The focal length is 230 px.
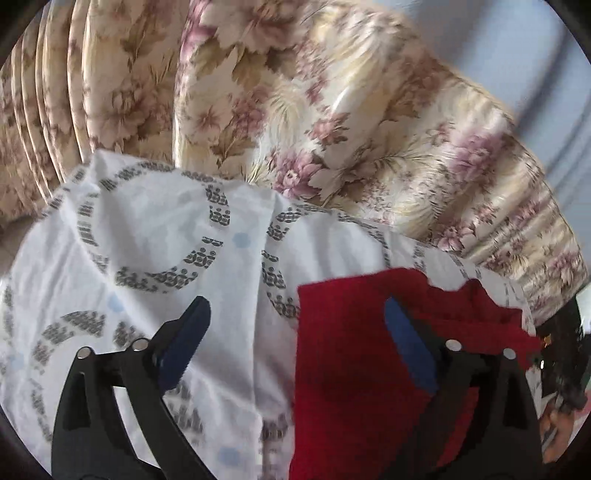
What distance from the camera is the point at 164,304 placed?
0.147m

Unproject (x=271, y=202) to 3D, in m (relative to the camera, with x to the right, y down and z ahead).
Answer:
(-0.027, -0.038, 0.250)

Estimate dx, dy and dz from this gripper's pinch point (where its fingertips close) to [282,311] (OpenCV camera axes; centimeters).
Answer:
(-1.1, 2.7, 5.2)

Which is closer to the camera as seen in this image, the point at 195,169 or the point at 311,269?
the point at 311,269

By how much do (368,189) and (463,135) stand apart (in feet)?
0.776

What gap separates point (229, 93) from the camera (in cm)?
31.3

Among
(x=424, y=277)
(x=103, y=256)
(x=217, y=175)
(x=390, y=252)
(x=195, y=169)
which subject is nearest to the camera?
(x=103, y=256)

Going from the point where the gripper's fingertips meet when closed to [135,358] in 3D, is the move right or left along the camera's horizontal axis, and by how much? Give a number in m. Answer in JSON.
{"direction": "left", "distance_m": 0.057}

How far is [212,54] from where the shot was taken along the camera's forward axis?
0.769 feet

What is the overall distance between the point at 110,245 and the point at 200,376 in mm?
132

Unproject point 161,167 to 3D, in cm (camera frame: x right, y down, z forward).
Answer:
(-16.1, -8.3, 22.9)

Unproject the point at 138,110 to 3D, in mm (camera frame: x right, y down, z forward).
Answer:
(-312, -249, 320)

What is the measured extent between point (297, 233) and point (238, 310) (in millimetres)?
101

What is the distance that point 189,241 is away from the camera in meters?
0.190

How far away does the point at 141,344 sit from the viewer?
0.065 m

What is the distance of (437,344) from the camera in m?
0.071

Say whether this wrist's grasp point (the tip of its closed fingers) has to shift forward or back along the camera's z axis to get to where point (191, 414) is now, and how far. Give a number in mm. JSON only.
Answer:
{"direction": "back", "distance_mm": 22}

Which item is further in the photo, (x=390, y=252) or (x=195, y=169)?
(x=195, y=169)

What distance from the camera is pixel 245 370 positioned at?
14.2 cm

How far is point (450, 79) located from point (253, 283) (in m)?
0.424

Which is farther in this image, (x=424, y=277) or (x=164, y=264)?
(x=424, y=277)

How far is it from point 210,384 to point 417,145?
0.444 m

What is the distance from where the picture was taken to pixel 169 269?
0.550 feet

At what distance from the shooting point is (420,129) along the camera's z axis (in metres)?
0.329

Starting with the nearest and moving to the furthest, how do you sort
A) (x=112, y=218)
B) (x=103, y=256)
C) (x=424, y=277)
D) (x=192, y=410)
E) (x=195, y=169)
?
(x=192, y=410) → (x=103, y=256) → (x=112, y=218) → (x=424, y=277) → (x=195, y=169)

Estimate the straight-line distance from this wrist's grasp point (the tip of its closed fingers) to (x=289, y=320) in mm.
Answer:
60

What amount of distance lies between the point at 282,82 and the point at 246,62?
7.2cm
